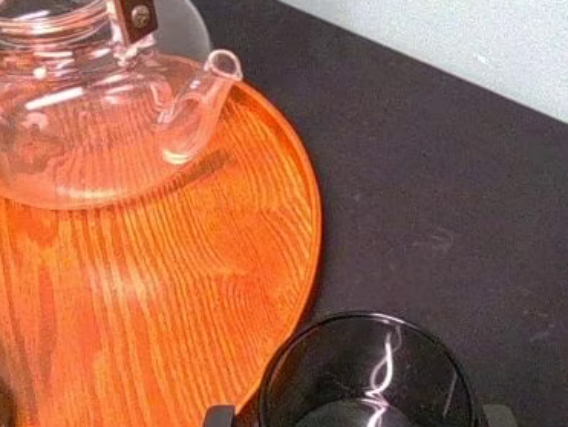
What is the distance between the camera and the surface at (273,267)?
around 29 cm
distance from the surface at (273,267) to the surface at (470,164)?
around 13 cm
The surface at (259,104) closer than 50 cm to the lens? Write 1 for yes and 0 for no.
1
Which is more close to camera, the surface at (175,338) or the surface at (470,164)?
the surface at (175,338)
